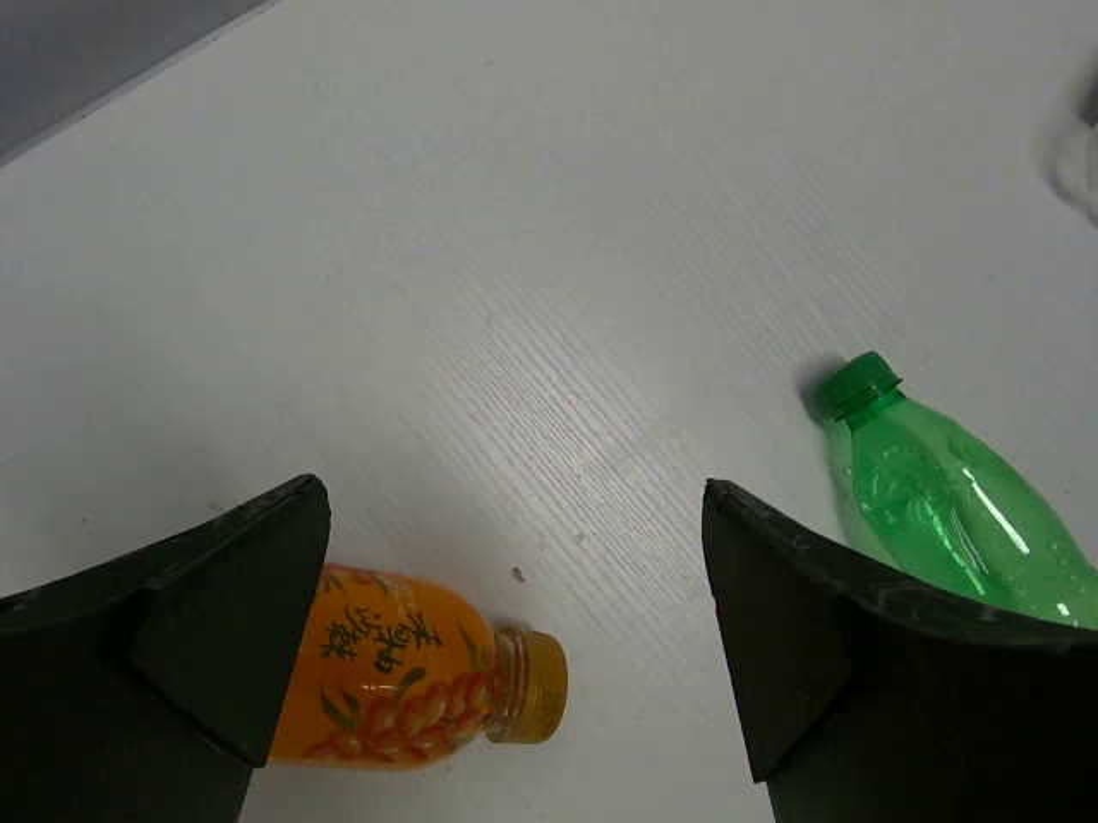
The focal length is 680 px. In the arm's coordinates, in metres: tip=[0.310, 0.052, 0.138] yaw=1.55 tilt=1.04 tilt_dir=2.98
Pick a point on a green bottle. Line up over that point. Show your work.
Green bottle: at (953, 506)
Where the gripper would land: (454, 501)
Offset right in the picture ≈ 0.194 m
Offset up in the picture ≈ -0.002 m
Picture right, in the arm's axes = (cos(yaw), sin(yaw)) = (cos(1.55), sin(1.55)) = (0.021, 1.000)
Picture up, in the arm's axes = (-sin(yaw), cos(yaw)) = (-1.000, 0.021)
Move = offset right × picture right + offset up × picture up = 0.194 × (0.021, 1.000) + (-0.002) × (-1.000, 0.021) = (0.006, 0.194) m
Goal = tip + move = (0.310, 0.052) + (0.006, 0.194) = (0.316, 0.246) m
Length of the move = √(0.006² + 0.194²) = 0.194 m
Lined up already (within 0.02 m)? 0.194 ≥ 0.02, so no
